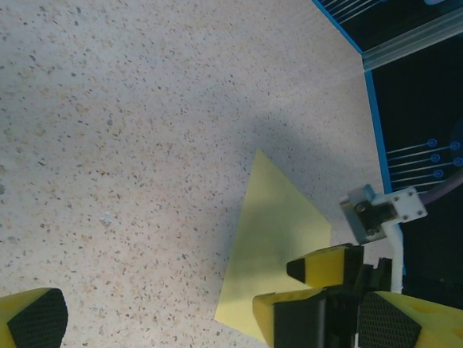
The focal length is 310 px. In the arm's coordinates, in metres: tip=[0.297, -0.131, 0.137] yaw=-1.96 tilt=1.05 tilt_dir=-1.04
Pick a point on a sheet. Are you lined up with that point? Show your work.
Sheet: pixel (272, 223)
Where the gripper would land if lowered straight down: (55, 292)
Offset right in the image ≈ 0.224 m
Offset up in the image ≈ 0.073 m
Image right, in the arm's axes = (cos(yaw), sin(yaw)) = (cos(-1.96), sin(-1.96)) = (-0.379, -0.925)
Image up, in the arm's axes = (-sin(yaw), cos(yaw)) = (0.925, -0.379)
Move = offset right × image right + offset up × image up = 0.224 × (-0.379, -0.925) + 0.073 × (0.925, -0.379) = (-0.017, -0.235) m
New position = tip + move = (0.297, -0.131) + (-0.017, -0.235) = (0.280, -0.366) m
Length of the move = √((-0.017)² + (-0.235)²) = 0.236 m
Lined up (within 0.02 m)? 0.236 ≥ 0.02, so no
